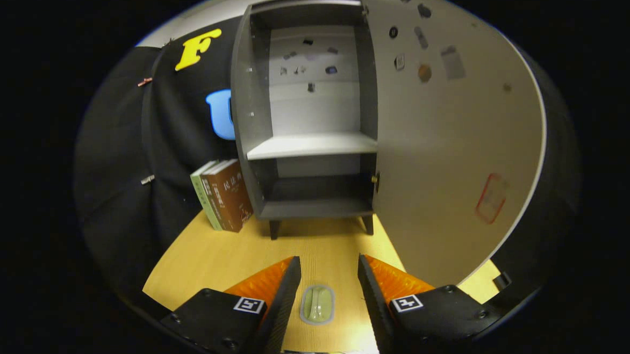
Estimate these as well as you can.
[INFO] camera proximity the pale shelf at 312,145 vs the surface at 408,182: surface at 408,182
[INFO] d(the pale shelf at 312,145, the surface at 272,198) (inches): 10.0
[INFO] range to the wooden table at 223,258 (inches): 18.0
